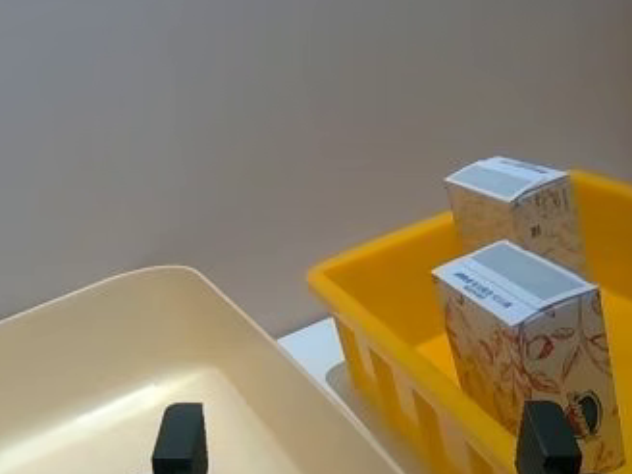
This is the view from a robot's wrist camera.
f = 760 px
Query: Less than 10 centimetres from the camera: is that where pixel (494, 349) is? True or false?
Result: False
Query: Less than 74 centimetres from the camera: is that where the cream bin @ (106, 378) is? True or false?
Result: True
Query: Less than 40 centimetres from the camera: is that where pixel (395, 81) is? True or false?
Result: False
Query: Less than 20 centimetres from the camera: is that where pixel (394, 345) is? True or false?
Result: False
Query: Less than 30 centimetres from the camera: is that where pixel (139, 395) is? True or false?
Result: False
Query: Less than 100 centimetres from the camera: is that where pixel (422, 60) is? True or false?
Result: True
